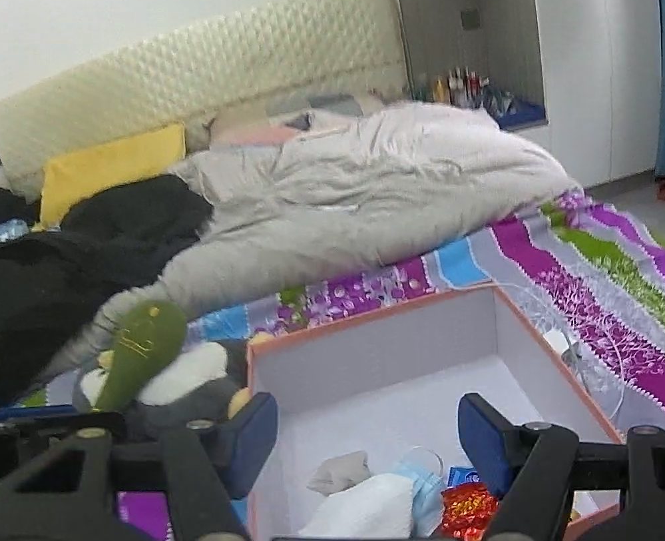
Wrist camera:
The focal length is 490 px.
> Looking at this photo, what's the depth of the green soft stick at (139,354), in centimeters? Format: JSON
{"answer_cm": 57.9}
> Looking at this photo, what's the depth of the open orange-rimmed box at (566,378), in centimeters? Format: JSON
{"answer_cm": 41.5}
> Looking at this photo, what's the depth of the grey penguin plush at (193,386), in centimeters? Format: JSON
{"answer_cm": 55.5}
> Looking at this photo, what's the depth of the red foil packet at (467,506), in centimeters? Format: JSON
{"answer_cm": 38.2}
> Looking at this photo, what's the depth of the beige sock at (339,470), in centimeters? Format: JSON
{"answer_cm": 52.3}
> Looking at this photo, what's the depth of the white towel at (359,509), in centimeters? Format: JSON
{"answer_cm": 38.0}
